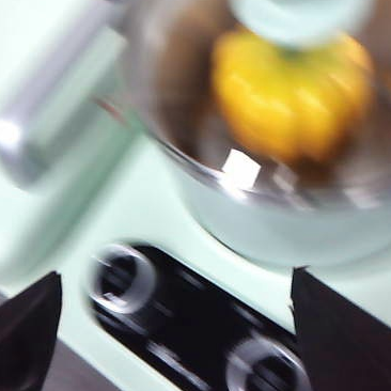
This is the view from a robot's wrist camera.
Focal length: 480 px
(1) What's the sideways correction so the jaws line up with the pumpkin at pixel (293,95)?
Solution: It comes to 0.058 meters to the right.
(2) Is the pumpkin at pixel (293,95) still farther away than 0.2 meters along the line the tool tip is pointing?
Solution: no
